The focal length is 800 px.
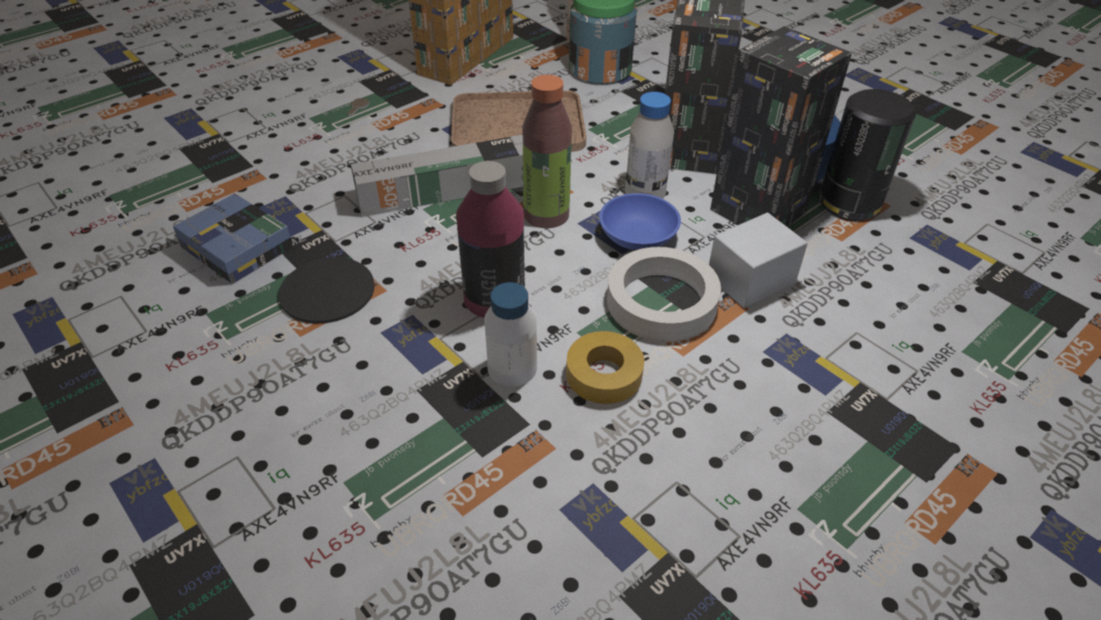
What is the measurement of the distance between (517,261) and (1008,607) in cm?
45.1

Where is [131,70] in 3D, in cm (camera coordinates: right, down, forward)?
(-56.0, -32.0, 107.3)

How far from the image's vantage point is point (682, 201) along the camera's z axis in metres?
0.875

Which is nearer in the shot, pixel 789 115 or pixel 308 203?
pixel 789 115

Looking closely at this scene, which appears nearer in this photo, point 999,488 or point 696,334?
point 999,488

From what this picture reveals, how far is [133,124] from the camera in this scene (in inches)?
38.46

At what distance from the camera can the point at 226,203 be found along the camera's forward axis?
2.688 ft

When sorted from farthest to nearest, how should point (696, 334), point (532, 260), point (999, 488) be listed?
point (532, 260)
point (696, 334)
point (999, 488)

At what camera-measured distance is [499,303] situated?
0.632m

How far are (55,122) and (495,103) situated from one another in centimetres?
53.6

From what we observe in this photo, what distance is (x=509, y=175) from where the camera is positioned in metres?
0.874

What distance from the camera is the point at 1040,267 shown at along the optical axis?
800mm

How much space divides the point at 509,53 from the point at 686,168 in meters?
0.352

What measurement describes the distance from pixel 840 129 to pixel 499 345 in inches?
16.74

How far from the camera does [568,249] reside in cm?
81.5

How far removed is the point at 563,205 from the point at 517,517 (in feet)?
1.151

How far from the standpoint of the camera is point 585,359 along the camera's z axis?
682 millimetres

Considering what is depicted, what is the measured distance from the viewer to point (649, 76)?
1.071 meters

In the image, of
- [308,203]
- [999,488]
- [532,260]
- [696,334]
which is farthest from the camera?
[308,203]

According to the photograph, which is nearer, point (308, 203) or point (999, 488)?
point (999, 488)

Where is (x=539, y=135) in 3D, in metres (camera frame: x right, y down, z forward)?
(-0.010, -0.166, 0.763)

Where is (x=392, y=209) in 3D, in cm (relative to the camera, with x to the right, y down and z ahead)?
(-16.8, -10.7, 85.6)

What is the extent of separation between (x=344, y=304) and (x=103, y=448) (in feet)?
0.749
